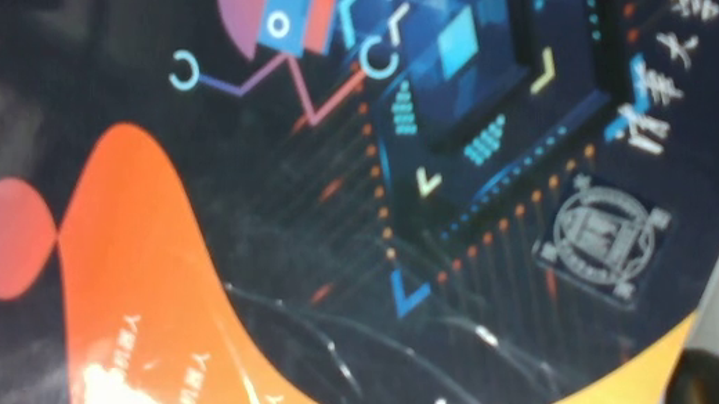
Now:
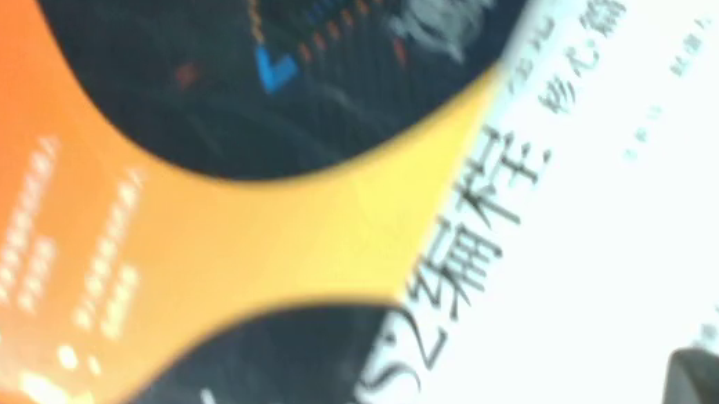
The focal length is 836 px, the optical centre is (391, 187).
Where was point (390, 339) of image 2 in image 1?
out of view
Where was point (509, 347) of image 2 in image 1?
out of view
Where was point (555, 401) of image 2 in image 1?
out of view
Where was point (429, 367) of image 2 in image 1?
out of view
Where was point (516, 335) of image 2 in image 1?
out of view
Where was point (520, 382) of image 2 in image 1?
out of view
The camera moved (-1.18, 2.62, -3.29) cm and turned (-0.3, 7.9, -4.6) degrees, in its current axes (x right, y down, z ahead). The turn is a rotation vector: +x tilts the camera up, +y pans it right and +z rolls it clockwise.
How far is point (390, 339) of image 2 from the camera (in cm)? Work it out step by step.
Match in image 1: out of view, so can't triangulate
Depth ≈ 18.1 cm
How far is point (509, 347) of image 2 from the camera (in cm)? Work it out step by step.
Match in image 1: out of view, so can't triangulate
Depth ≈ 17.5 cm
